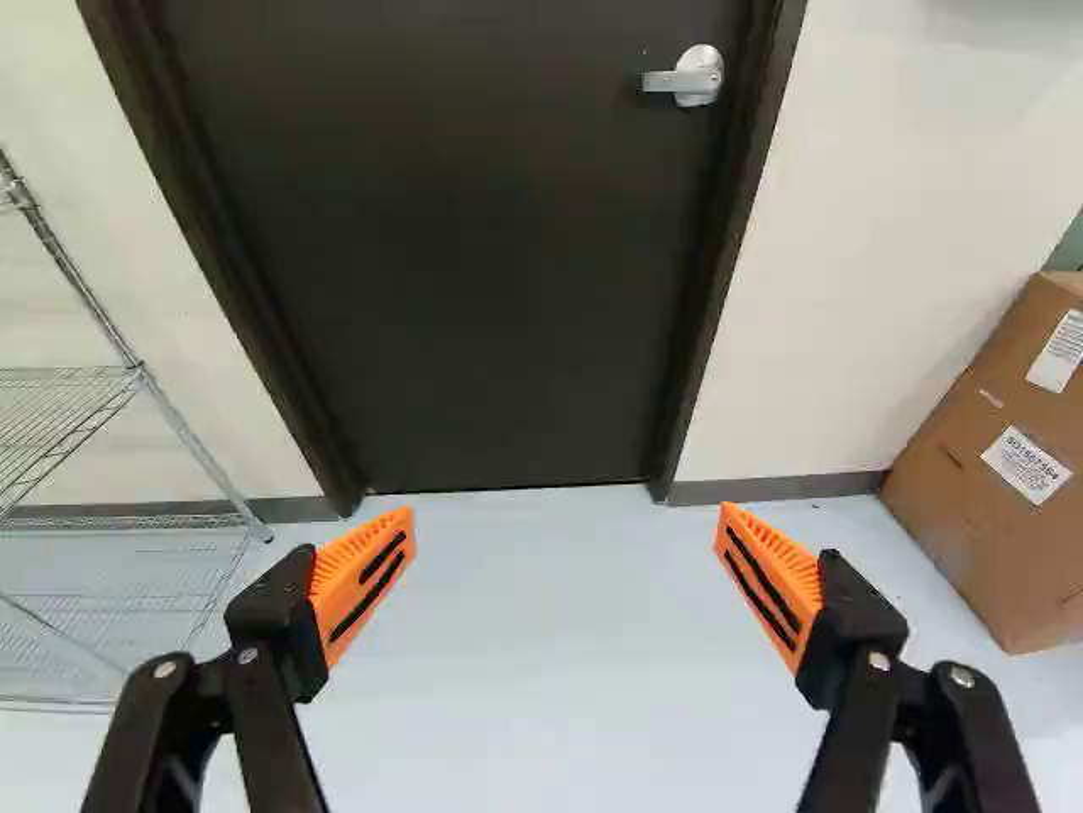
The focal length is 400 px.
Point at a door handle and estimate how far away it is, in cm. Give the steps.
Location: (687, 77)
Endpoints: (642, 76), (723, 76)
Span in the image = 723 - 642 = 81 px
Real span ~ 13.1 cm
Depth = focal length * real span / span in the image = 400 * 13.1 / 81 = 64.7 cm
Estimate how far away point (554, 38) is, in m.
0.630
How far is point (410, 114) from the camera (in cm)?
70.0
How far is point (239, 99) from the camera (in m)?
0.666
